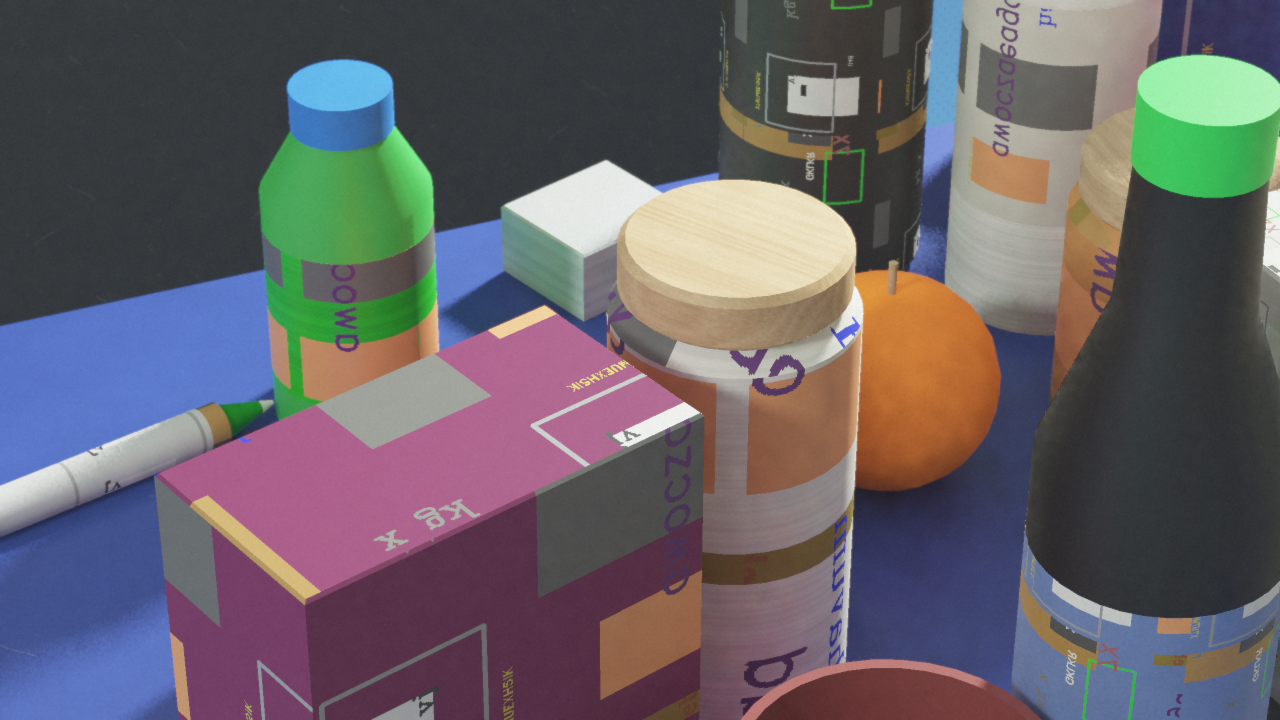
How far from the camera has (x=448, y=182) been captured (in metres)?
1.476

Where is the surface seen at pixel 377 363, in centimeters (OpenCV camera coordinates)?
(-7.7, 0.1, 92.9)

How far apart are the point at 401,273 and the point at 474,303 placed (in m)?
0.096

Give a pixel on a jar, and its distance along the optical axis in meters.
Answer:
[772,405], 0.751 meters

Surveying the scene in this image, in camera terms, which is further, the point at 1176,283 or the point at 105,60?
the point at 105,60

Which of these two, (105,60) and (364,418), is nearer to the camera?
(364,418)

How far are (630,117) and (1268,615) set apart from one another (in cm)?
82.0

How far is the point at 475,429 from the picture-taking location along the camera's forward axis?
70.0 cm

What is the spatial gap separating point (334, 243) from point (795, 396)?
20.1cm

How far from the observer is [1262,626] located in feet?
2.326

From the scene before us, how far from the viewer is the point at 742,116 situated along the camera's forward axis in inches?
38.92

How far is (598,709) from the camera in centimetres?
72.9

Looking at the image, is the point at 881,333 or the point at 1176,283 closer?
the point at 1176,283

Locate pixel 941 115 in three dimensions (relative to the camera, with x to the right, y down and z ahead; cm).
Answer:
(27.7, -22.5, 290.4)

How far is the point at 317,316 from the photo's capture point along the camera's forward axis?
3.017 feet

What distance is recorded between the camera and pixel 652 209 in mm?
770

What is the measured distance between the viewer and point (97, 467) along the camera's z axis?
0.916 metres

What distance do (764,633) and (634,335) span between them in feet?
0.287
